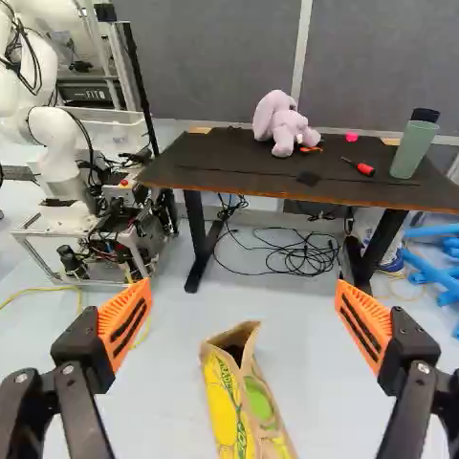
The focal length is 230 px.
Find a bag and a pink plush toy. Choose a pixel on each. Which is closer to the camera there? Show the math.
Bag: at (239, 398), depth ≈ 61.6 cm
Pink plush toy: at (283, 122), depth ≈ 89.4 cm
Comparison: 61.6 < 89.4
Closer: bag
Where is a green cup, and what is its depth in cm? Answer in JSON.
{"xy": [414, 147], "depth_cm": 71.3}
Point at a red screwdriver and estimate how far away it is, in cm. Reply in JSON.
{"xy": [361, 167], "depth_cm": 81.0}
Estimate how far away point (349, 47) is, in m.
0.97
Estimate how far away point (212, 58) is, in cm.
110.4
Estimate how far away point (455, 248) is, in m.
1.29
